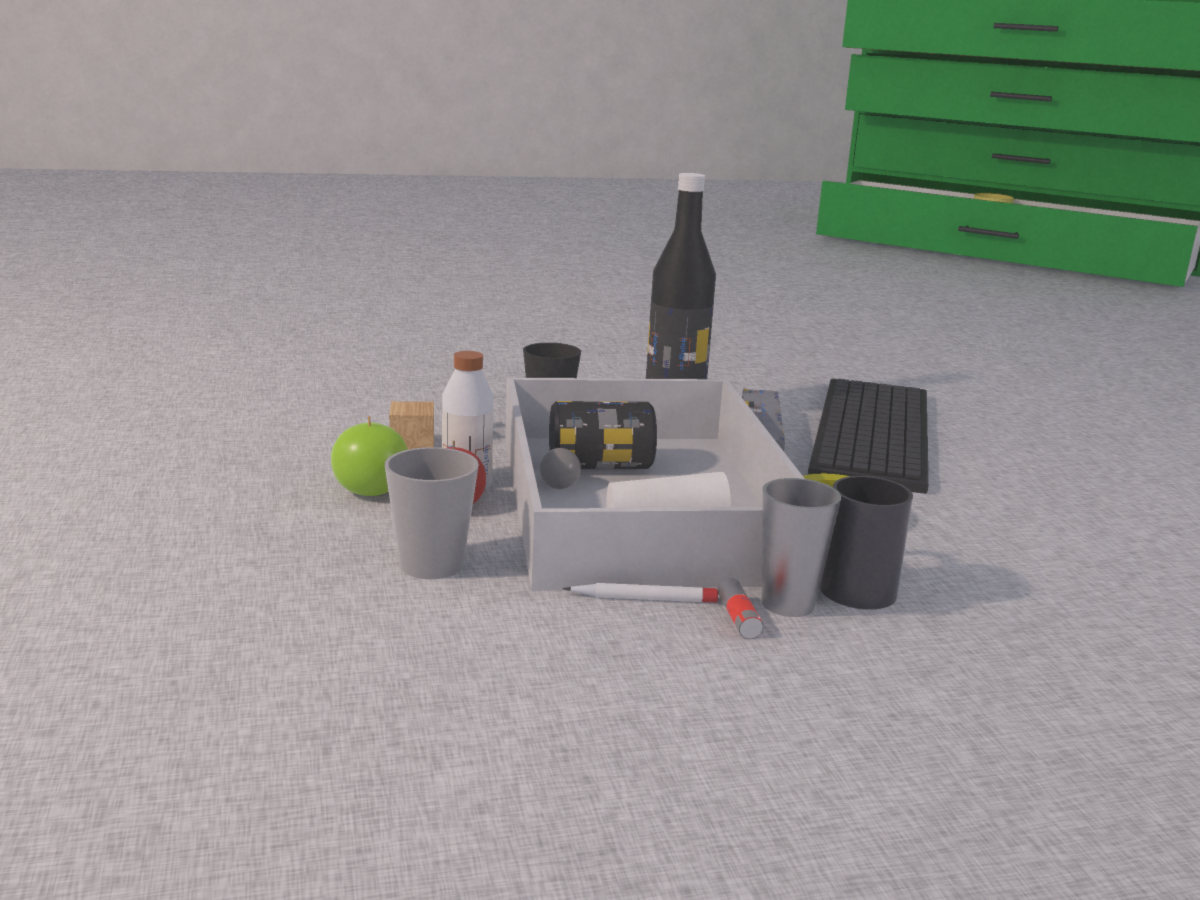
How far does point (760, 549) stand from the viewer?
1039 mm

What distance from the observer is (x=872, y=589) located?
3.330 feet

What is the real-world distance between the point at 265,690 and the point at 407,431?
48.3 cm

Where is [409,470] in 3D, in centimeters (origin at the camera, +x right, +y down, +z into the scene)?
(-17.1, 1.8, 105.5)

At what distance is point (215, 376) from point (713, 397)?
0.657 m

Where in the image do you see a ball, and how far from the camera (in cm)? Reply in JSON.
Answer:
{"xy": [560, 468], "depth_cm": 120.9}

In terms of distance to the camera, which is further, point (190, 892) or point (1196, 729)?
point (1196, 729)

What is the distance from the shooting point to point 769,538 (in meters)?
0.985

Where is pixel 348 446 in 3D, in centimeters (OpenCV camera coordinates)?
(-24.9, -0.3, 116.2)

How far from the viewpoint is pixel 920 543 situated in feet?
3.797

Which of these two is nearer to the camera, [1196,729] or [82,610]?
[1196,729]

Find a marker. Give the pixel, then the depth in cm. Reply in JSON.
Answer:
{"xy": [648, 592], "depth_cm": 101.1}

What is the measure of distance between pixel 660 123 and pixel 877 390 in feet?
6.922

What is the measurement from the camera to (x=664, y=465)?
51.65 inches

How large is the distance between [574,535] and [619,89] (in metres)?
2.660

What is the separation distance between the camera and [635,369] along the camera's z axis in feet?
5.461

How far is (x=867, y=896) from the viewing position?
2.255ft

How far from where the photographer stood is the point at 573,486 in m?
1.241

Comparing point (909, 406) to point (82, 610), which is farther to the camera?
point (909, 406)
